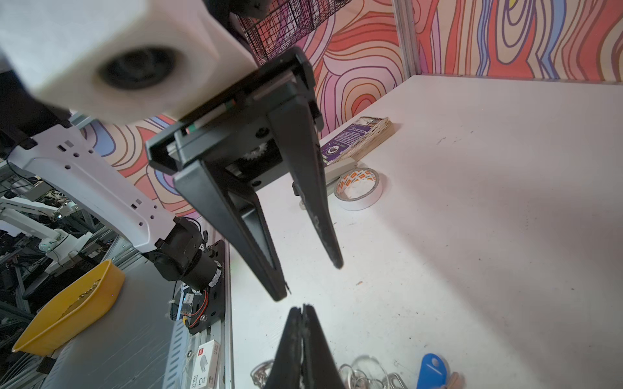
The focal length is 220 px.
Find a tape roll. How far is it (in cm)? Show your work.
Position in the image: (358, 191)
Edge pixels: (337, 199), (380, 178)
Span in pixels = √((380 - 337)² + (199 - 178)²) = 48 px
True span ≈ 8.6 cm
Depth = focal length · true span / span in pixels = 220 · 8.6 / 48 = 39.4 cm
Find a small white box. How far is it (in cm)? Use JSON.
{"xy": [206, 359], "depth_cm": 32.4}
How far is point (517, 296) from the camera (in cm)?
22.3
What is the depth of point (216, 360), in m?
0.33
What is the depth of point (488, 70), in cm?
52.4
